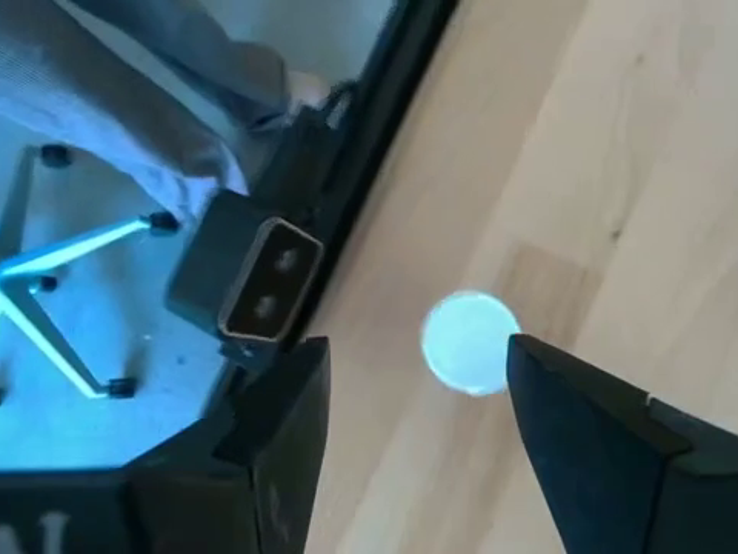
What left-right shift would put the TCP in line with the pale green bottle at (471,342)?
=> 15mm to the right
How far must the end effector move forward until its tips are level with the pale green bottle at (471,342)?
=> 24mm
